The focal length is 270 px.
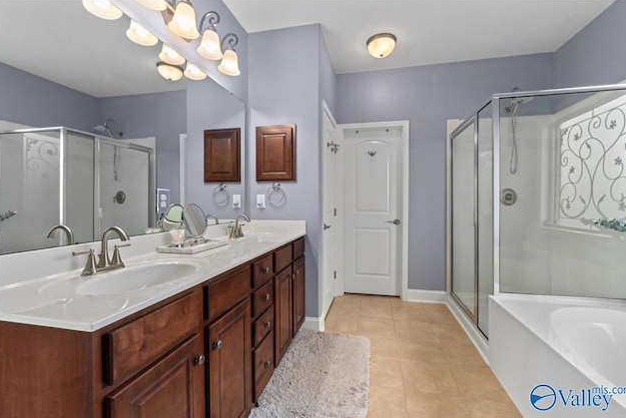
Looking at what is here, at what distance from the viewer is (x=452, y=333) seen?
2.30 meters

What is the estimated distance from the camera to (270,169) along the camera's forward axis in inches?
91.7

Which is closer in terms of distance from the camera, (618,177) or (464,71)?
(618,177)

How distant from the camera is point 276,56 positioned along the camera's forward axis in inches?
92.7

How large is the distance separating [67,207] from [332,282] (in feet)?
8.00

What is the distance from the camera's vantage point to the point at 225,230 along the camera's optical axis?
211 centimetres

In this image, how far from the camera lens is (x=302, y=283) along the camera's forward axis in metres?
2.19

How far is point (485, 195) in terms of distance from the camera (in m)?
2.12

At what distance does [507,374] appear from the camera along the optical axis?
1625mm

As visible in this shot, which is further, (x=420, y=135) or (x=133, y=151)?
(x=420, y=135)

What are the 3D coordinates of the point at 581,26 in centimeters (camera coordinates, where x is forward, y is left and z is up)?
(237, -234, 159)

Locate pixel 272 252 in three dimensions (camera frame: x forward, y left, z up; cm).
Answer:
(163, 24, -26)

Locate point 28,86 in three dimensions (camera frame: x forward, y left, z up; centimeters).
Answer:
(94, 98, 42)

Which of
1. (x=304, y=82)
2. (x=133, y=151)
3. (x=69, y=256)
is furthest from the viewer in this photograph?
(x=304, y=82)

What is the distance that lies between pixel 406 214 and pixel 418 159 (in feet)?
2.06

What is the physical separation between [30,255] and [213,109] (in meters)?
1.39

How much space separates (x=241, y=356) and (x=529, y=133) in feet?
9.06

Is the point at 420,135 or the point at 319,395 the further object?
the point at 420,135

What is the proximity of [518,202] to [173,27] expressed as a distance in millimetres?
2669

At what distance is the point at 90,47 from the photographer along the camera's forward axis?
1.17 metres

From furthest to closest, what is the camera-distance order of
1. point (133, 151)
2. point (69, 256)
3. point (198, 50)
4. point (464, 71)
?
point (464, 71) > point (198, 50) > point (133, 151) > point (69, 256)

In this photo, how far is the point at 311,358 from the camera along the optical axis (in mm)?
1910

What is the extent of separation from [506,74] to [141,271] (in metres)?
3.63
